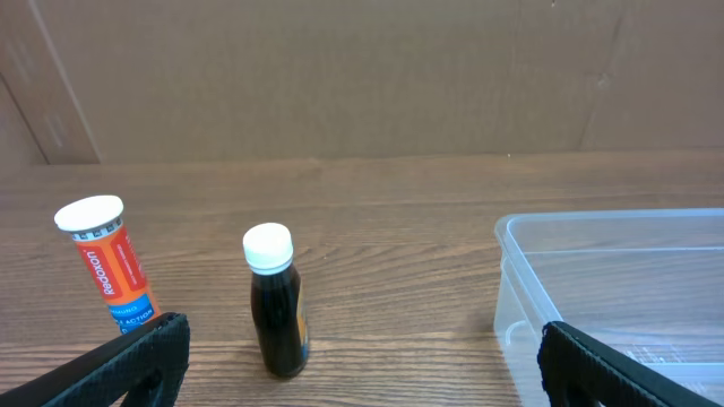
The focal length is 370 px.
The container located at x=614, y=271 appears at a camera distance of 28.9 cm.
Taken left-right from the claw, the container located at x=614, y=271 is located 19.9 cm to the right.
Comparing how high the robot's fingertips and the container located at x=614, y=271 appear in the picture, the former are lower.
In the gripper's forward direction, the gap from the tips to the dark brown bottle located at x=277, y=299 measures 10.9 cm.
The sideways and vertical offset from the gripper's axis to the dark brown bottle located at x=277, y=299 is 5.3 cm to the left and 8.1 cm down.
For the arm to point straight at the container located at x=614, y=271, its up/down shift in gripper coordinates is 10.3 cm down.
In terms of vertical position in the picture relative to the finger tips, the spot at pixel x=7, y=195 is further up.
